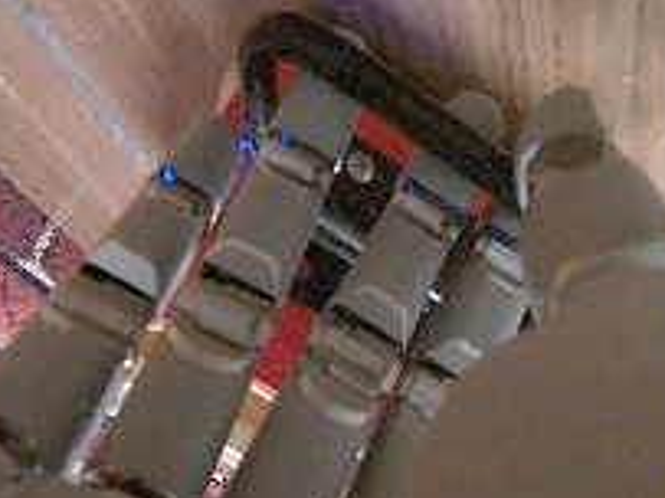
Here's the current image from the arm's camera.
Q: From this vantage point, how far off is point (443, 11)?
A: Approximately 7.5 inches.
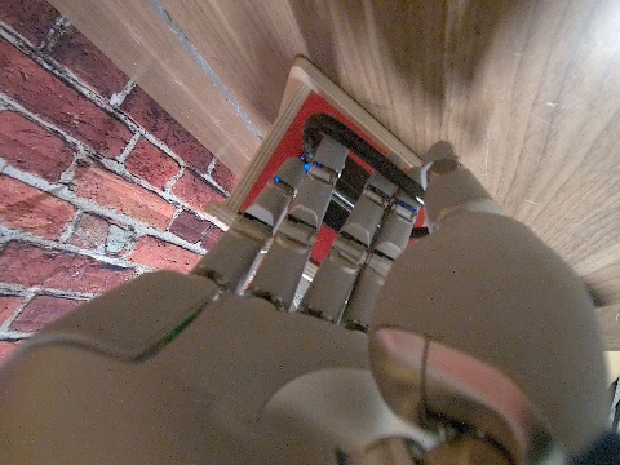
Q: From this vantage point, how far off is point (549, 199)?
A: Approximately 6.1 inches.
